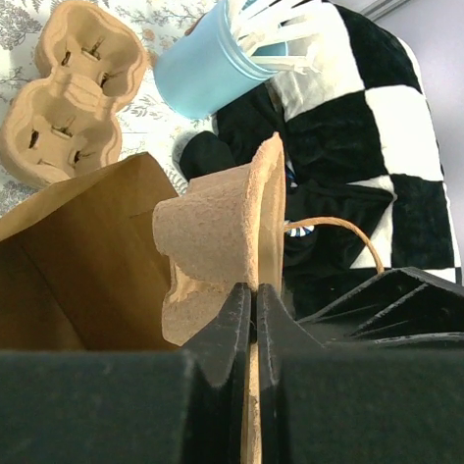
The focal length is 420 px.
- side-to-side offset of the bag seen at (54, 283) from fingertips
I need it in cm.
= 21.1 to the left
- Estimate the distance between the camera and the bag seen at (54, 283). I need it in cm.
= 42.9
